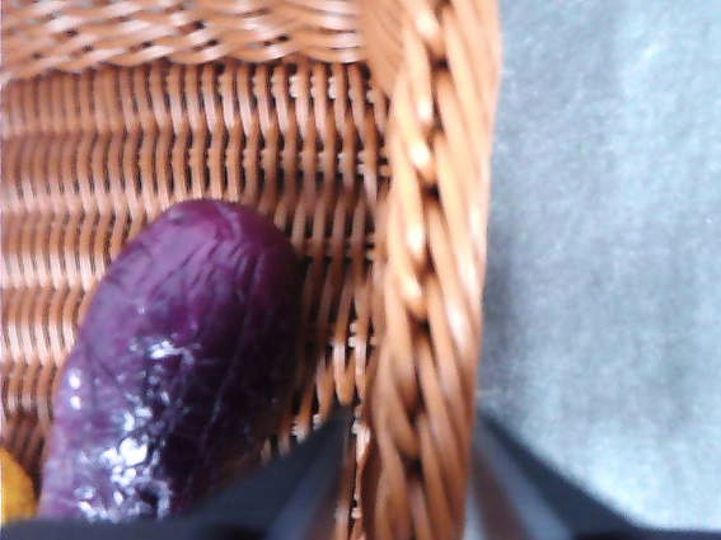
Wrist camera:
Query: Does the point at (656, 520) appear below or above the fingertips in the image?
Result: The point at (656, 520) appears below the fingertips in the image.
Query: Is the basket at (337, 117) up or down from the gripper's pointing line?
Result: Go up.
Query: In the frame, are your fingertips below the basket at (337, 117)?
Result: Yes.
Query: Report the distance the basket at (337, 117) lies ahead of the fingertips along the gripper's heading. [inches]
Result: About 1.6 in.
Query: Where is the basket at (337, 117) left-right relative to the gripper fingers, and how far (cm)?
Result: It's 2.0 cm to the left.
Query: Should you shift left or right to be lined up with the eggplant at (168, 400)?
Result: Easy: left.
